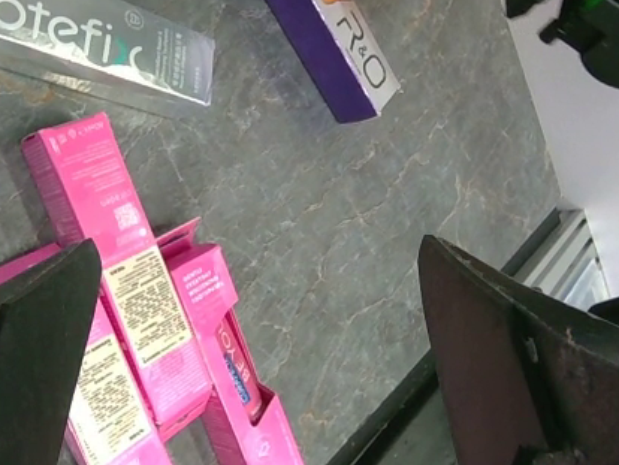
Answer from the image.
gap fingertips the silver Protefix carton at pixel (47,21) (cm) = 19.4
